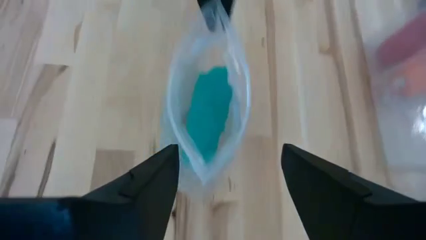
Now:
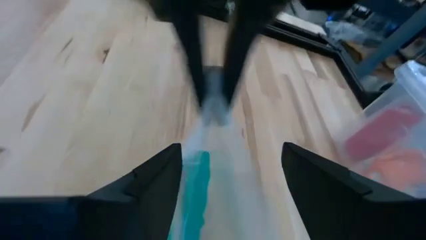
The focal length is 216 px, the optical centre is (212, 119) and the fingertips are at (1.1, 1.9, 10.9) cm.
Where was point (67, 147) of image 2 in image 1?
[111, 59]
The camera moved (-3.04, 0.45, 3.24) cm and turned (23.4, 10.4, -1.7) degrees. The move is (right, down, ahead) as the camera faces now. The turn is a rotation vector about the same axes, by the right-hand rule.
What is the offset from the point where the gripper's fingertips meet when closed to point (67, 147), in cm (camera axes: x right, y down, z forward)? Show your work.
Same point in image 1: (111, 59)
Lens distortion: small
Corrected for the turn = (111, 59) rotated by (-23.4, -10.4, 1.7) degrees = (63, 144)
Disparity in x = 63 - 67 = -4 px, too small to triangulate
Estimated depth ≈ 22.4 cm
Right of the camera = (x - centre x) * depth / focal length = (67 - 212) * 22.4 / 216 = -15.0 cm
Down from the camera = (y - centre y) * depth / focal length = (147 - 119) * 22.4 / 216 = 2.9 cm
From the fingertips = (right, down, depth) - fingertips = (-15.0, 2.9, 22.4) - (1.1, 1.9, 10.9) = (-16.1, 1.0, 11.5) cm
Between the fingers? no
